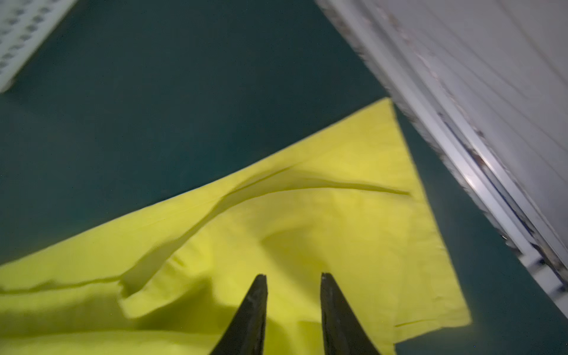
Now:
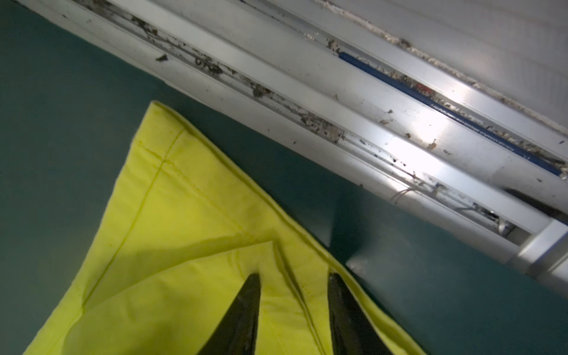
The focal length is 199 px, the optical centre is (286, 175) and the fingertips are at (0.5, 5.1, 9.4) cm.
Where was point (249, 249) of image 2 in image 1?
[394, 195]
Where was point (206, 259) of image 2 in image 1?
[363, 192]
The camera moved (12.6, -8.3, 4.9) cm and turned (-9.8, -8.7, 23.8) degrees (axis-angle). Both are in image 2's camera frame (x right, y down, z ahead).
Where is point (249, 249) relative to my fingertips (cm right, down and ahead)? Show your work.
Same point in image 1: (394, 195)
Lens distortion: small
With the camera's turn undone = (394, 195) rotated by (9.8, 8.7, -23.8) degrees = (430, 104)
Parallax in x = 430 - 249 = 181 px
Pixels from centre = 430 - 286 = 144 px
Depth = (focal length × move right - pixels from centre × move ahead) / parallax = (199 × 12.6 - 144 × 4.9) / 181 = (2507.4 - 705.6) / 181 = 1801.8 / 181 = 10.0 cm
Right of the camera ≈ -1.8 cm
Down from the camera ≈ 3.5 cm
Offset = (right, down, depth) - fingertips = (-1.8, 3.5, 10.0) - (0.5, 5.1, 9.4) = (-2.3, -1.6, 0.6) cm
Would the fingertips close on that exact spot? maybe
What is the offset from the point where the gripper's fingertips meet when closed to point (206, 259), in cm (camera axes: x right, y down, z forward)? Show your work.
Same point in image 1: (363, 192)
Lens distortion: small
With the camera's turn undone = (363, 192) rotated by (9.8, 8.7, -23.8) degrees = (394, 117)
Parallax in x = 394 - 206 = 188 px
Pixels from centre = 394 - 286 = 108 px
Depth = (focal length × move right - pixels from centre × move ahead) / parallax = (199 × 12.6 - 108 × 4.9) / 188 = (2507.4 - 529.2) / 188 = 1978.2 / 188 = 10.5 cm
Right of the camera ≈ -4.2 cm
Down from the camera ≈ 4.2 cm
Offset = (right, down, depth) - fingertips = (-4.2, 4.2, 10.5) - (0.5, 5.1, 9.4) = (-4.7, -0.9, 1.1) cm
Would the fingertips close on that exact spot? maybe
